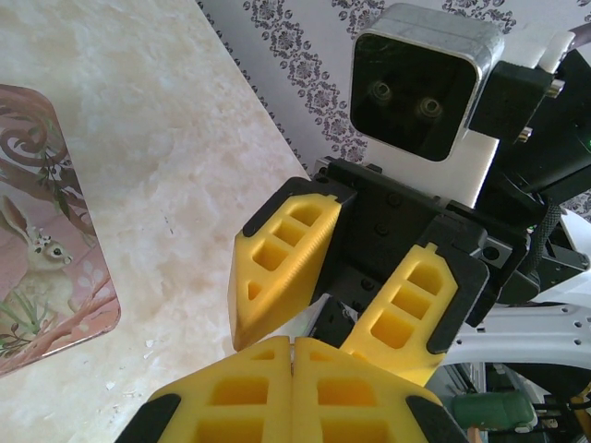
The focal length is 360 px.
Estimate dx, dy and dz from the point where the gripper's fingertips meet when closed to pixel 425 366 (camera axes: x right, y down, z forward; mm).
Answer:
(38, 6, 9)

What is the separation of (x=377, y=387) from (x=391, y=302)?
5.2 centimetres

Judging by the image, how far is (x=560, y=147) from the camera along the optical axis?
0.556 ft

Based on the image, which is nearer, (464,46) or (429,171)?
(464,46)

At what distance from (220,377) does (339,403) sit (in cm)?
2.5

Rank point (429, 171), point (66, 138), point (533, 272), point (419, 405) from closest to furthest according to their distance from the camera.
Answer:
point (419, 405), point (429, 171), point (533, 272), point (66, 138)

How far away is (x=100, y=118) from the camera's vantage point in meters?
0.383

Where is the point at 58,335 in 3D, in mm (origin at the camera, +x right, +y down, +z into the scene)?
(-135, 65, 210)

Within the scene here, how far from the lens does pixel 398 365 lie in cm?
10.3

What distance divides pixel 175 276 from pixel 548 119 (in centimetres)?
33.9

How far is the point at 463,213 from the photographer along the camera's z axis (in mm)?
152

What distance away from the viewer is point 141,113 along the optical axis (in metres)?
0.429

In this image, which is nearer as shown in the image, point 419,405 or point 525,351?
point 419,405

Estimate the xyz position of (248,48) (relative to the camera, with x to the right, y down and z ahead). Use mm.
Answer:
(-75, -327, 671)

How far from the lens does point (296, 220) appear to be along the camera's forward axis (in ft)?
0.477

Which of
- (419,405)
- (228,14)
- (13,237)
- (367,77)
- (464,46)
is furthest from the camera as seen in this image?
(228,14)

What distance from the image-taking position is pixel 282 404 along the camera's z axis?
6.2 cm

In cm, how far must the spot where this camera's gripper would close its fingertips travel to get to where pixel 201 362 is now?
30.7

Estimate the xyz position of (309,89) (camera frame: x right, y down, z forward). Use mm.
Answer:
(37, -246, 663)

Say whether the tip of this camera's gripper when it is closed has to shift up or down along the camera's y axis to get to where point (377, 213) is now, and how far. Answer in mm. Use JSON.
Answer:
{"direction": "up", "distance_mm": 39}

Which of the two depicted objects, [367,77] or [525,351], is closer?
[367,77]

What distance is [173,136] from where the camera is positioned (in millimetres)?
453

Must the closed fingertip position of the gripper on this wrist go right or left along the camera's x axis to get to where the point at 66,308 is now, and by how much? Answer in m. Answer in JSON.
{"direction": "left", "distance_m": 0.136}

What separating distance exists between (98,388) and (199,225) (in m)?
0.199

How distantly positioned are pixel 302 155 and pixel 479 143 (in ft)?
1.981

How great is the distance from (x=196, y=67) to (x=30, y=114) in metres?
0.336

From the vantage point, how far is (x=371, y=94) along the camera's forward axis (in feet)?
0.438
